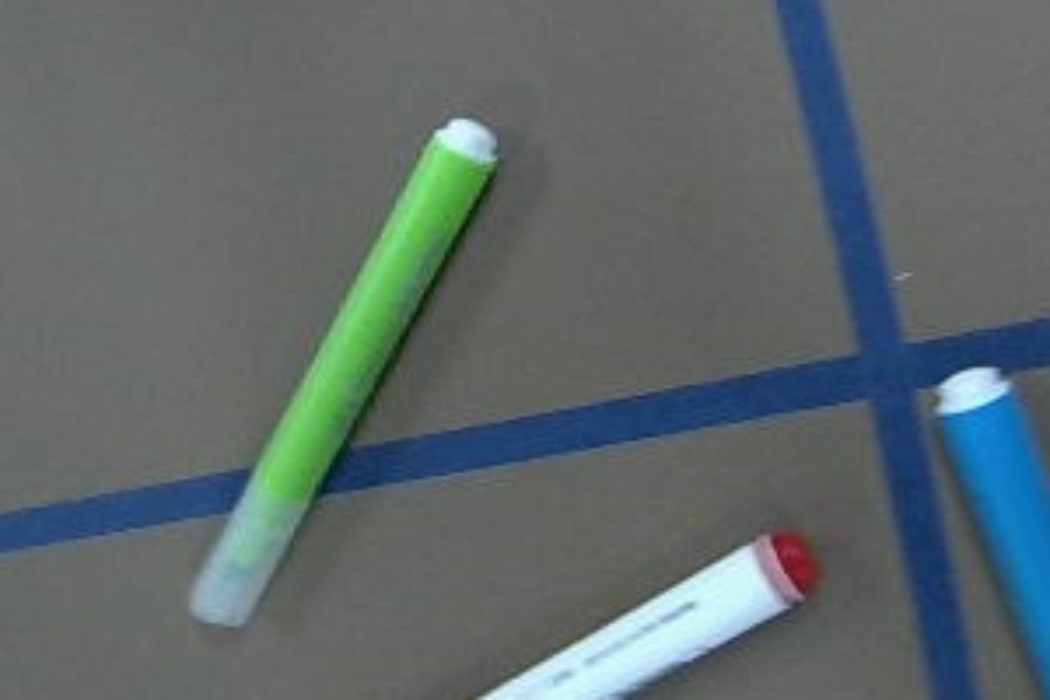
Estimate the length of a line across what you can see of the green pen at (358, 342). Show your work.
Physical size ≈ 14.2 cm
Endpoints: (206, 622), (478, 124)
Apparent size = √((478 − 206)² + (622 − 124)²) = 567 px
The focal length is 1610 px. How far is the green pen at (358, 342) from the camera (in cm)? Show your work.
Depth = focal length × physical size ÷ apparent size = 1610 × 14.2 ÷ 567 = 40.3 cm
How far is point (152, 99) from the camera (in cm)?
40.4
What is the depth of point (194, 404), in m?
0.401
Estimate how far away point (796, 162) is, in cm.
35.6
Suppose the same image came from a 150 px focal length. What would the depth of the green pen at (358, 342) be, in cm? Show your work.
Depth = focal length × physical size ÷ apparent size = 150 × 14.2 ÷ 567 = 3.8 cm
